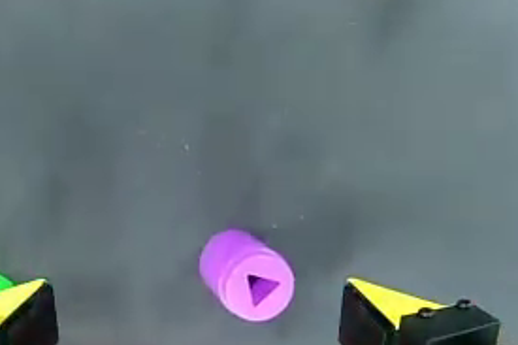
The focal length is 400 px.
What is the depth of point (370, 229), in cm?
21.4
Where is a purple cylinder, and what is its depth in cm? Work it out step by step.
Location: (247, 276)
Endpoints: (224, 308), (266, 245)
Size in the image = √((266 − 224)² + (308 − 245)²) = 76 px
True size ≈ 3.1 cm
Distance = focal length × true size ÷ size in the image = 400 × 3.1 ÷ 76 = 16.3 cm
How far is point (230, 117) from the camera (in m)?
0.207
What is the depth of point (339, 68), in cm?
21.8
